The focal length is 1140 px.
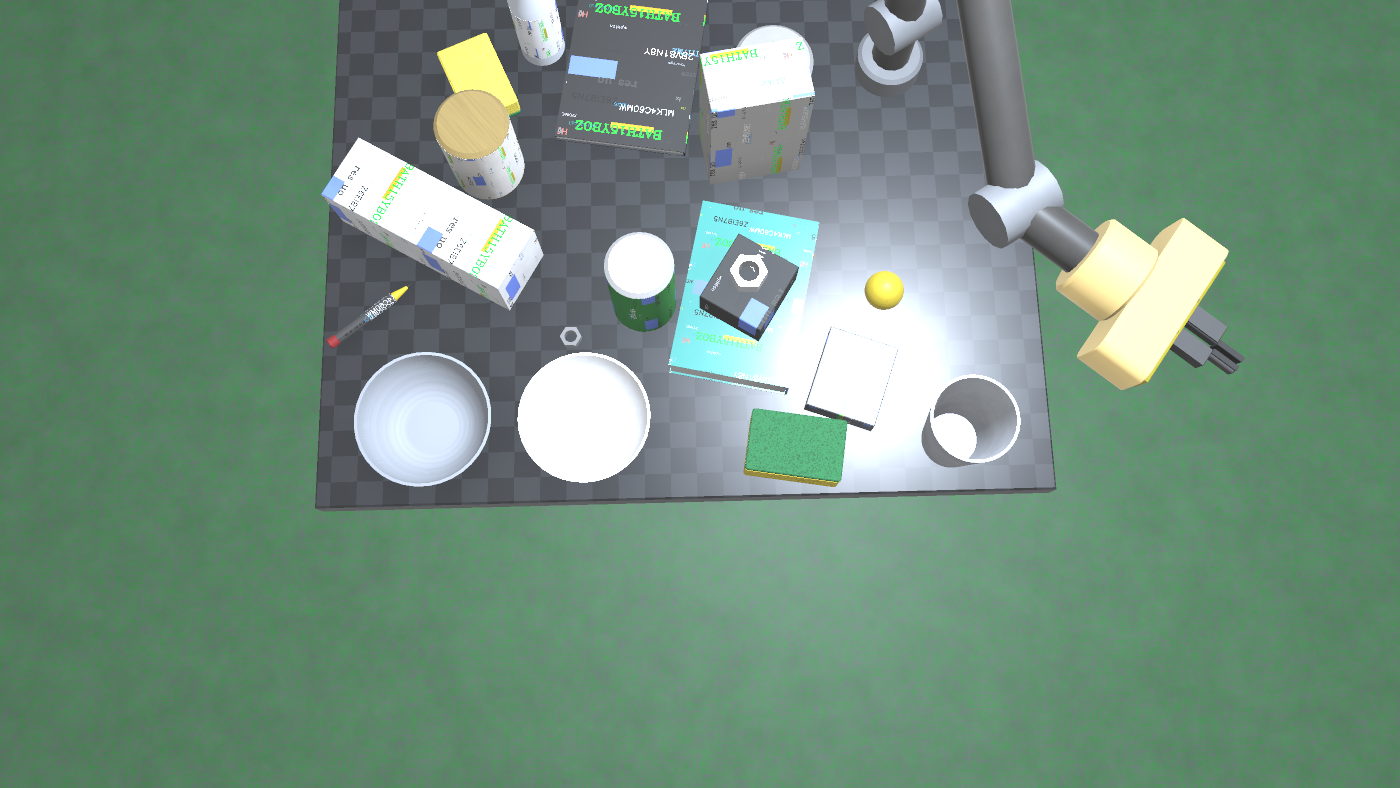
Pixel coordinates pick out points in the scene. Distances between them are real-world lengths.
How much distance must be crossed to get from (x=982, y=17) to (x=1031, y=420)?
434 millimetres

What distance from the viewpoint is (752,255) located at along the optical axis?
1.098 metres

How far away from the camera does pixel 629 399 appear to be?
114.6cm

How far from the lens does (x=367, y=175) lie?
3.715 feet

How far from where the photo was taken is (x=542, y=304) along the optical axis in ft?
3.875

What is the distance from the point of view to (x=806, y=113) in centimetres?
108.5

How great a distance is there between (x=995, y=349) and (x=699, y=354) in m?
0.308

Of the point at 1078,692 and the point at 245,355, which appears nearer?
the point at 1078,692

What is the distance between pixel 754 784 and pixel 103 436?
3.900 feet

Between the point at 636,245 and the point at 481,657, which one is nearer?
the point at 636,245

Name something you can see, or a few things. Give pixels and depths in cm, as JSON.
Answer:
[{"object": "box", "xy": [434, 223], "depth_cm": 112.1}, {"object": "sponge", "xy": [795, 447], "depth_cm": 110.7}]

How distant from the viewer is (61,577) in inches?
71.11

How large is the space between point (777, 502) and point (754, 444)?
29.25 inches

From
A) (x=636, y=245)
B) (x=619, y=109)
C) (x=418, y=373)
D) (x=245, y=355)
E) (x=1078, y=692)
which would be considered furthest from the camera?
(x=245, y=355)

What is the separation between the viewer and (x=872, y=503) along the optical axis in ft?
6.026

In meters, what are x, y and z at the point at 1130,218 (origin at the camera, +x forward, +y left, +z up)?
(1.945, -0.737, 0.301)

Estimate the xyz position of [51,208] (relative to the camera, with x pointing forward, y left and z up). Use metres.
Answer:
(1.943, 1.109, 0.317)

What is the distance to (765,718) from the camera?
1.763 meters
